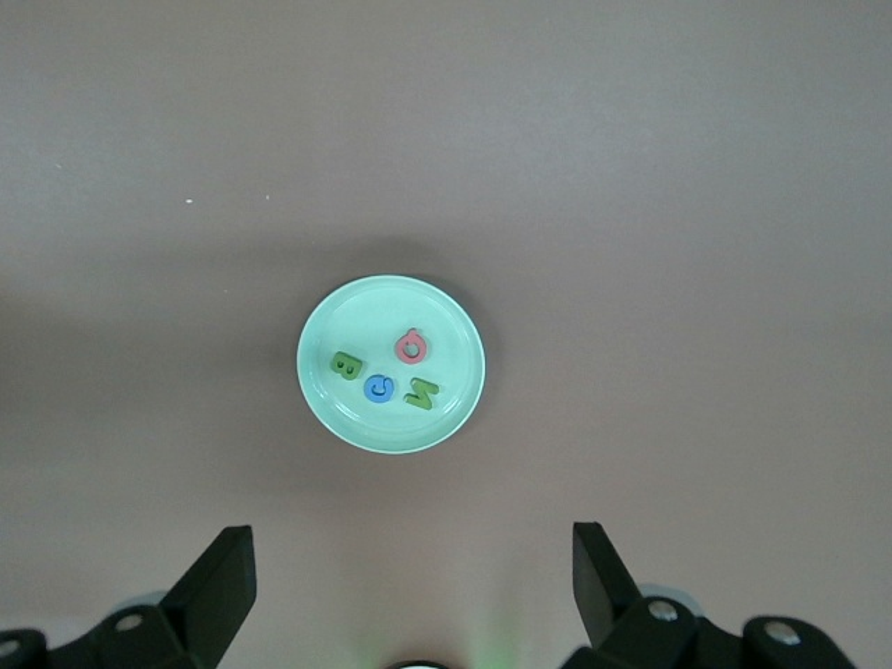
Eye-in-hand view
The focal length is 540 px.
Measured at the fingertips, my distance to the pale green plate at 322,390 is 0.446m.
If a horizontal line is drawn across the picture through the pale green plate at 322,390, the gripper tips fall below it.
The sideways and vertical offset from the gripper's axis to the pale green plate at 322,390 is 0.124m left and 0.049m down.
